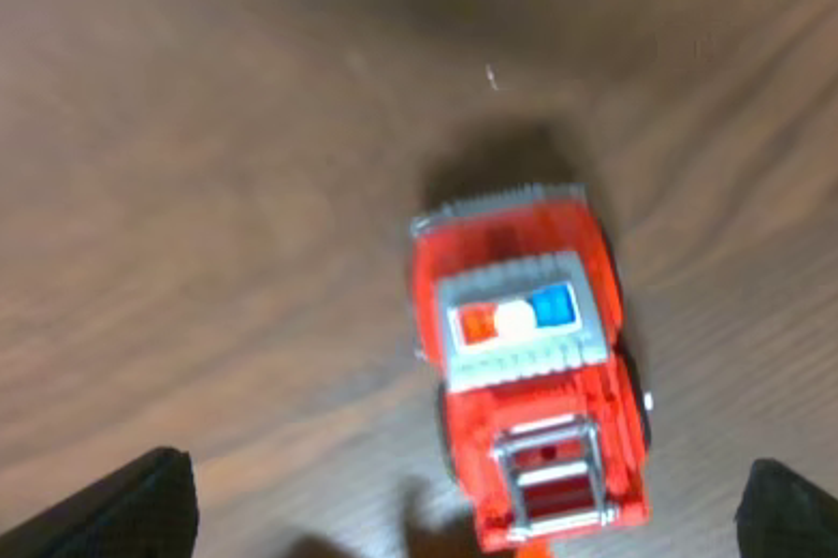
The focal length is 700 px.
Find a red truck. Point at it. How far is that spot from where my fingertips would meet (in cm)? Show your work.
Where the fingertips would meet: pixel (456, 512), depth ≈ 9.5 cm
Red truck: pixel (514, 273), depth ≈ 17.2 cm
Ahead = object depth − fingertip depth = 17.2 − 9.5 = 7.7 cm
Right of the fingertips ≈ 1.4 cm
Down from the fingertips ≈ -3.1 cm
Total distance = √(ahead² + right² + down²) = √(7.7² + 1.4² + (-3.1)²) = 8.4 cm
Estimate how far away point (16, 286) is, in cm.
25.3
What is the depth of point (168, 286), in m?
0.248
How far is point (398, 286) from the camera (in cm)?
24.1
